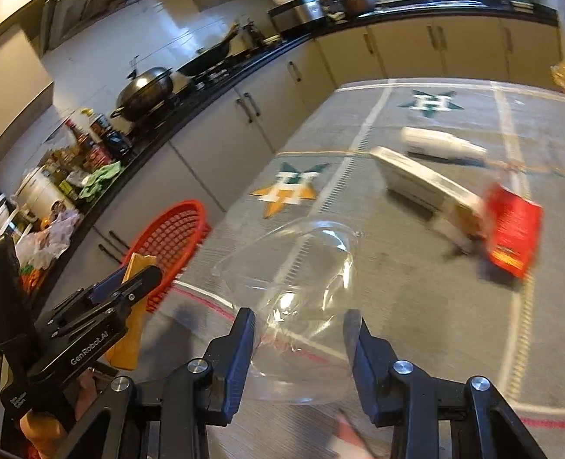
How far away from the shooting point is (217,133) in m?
0.99

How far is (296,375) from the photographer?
0.11m

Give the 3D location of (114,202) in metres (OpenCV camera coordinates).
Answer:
(-0.538, -0.094, 0.731)

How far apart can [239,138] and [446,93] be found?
0.88 metres

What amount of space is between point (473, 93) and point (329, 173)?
11.97 inches

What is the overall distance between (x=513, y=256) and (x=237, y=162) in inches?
41.88

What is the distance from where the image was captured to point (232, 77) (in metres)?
0.99

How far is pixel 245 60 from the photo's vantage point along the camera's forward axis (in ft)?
4.21

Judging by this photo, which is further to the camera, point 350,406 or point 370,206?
point 370,206

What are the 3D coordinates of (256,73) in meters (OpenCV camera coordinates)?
(-0.127, -0.718, 1.075)

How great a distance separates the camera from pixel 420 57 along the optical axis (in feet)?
3.50

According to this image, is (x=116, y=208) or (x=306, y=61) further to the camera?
(x=306, y=61)

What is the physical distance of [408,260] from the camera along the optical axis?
0.20m

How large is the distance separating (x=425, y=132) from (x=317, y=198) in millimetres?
148

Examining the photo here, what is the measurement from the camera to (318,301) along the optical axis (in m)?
0.12

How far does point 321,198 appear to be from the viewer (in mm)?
294

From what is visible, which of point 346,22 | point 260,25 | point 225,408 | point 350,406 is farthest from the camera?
point 260,25

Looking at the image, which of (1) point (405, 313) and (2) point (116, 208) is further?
(2) point (116, 208)

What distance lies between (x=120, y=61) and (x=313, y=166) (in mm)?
1388

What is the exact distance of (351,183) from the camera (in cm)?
29.0

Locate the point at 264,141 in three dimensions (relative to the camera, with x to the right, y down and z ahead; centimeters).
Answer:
(-8.8, -40.9, 118.6)

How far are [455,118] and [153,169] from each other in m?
0.86

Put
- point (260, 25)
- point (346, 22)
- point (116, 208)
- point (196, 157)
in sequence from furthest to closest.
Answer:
1. point (260, 25)
2. point (346, 22)
3. point (196, 157)
4. point (116, 208)
